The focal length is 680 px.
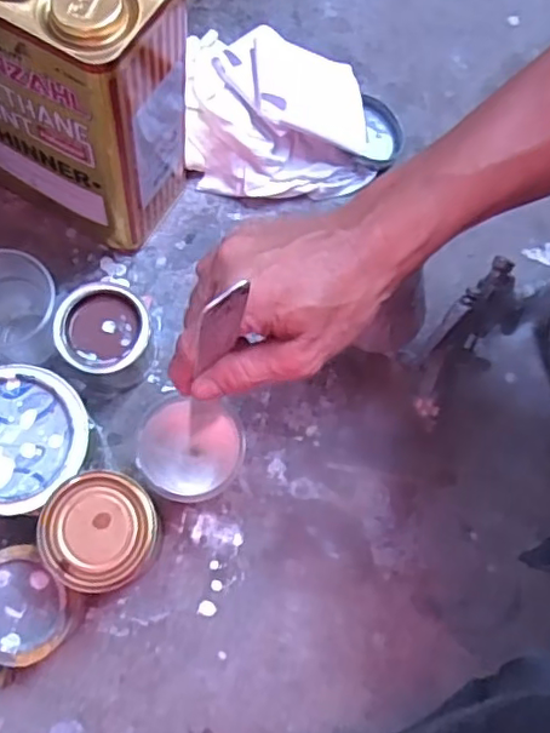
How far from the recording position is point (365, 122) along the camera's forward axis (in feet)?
2.219

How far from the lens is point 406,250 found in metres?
0.340

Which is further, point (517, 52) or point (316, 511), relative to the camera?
point (517, 52)

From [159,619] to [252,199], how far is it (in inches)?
14.85

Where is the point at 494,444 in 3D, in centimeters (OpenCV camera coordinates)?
(18.7, 6.5, 60.7)

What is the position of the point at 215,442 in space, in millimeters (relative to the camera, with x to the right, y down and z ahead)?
(-46, 57, 516)

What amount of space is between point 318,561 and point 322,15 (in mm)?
566

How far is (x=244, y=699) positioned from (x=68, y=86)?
45.7 centimetres

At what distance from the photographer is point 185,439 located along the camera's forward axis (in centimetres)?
51.9

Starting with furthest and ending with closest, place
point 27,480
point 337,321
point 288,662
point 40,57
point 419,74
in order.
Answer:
1. point 419,74
2. point 288,662
3. point 27,480
4. point 40,57
5. point 337,321

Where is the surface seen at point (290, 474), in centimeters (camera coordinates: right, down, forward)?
(1.2, 9.0, 58.0)

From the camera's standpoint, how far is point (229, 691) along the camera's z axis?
53.1cm

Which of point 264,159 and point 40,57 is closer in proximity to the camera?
point 40,57

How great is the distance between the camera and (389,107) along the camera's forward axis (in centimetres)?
68.5

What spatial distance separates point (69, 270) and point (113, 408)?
0.445 ft

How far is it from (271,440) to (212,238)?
0.647ft

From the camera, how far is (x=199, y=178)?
0.643 meters

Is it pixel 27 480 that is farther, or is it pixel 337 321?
pixel 27 480

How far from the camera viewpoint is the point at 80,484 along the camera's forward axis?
0.425 m

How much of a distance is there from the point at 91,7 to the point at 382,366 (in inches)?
14.28

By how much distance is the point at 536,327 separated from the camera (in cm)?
63.8

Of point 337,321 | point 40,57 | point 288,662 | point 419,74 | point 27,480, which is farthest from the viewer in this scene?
point 419,74

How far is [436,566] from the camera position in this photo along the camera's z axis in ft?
1.884
